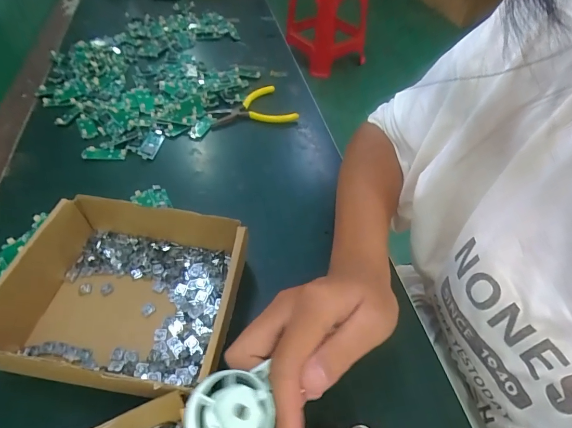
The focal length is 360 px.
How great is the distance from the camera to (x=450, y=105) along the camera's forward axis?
0.946 feet

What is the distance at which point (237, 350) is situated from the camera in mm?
201

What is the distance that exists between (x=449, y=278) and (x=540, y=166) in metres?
0.12

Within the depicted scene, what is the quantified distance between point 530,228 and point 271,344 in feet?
0.59

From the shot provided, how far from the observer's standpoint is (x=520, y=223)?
0.784 ft

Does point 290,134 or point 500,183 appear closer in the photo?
point 500,183

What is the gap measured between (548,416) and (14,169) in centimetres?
55.1

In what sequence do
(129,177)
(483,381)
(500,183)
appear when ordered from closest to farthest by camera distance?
(500,183) < (483,381) < (129,177)

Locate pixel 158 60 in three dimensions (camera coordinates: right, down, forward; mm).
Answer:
(-211, -254, 596)

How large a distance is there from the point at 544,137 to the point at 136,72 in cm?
53.9

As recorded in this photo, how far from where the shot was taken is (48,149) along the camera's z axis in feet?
1.45

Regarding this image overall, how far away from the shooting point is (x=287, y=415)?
0.18m

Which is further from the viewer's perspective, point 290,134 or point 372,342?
point 290,134

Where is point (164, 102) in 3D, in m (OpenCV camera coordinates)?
(-0.169, -0.156, 0.501)

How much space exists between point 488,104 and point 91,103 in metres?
0.47

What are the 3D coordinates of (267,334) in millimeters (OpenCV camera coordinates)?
(-11, 70, 209)

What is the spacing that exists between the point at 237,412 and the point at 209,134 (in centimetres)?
38.2

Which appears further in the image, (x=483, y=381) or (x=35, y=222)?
(x=35, y=222)

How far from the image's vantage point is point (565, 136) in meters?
0.21

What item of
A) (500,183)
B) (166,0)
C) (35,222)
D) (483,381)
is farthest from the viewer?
(166,0)

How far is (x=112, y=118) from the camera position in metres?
0.47

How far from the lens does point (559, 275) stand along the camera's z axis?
8.56 inches

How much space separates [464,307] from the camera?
29.0cm
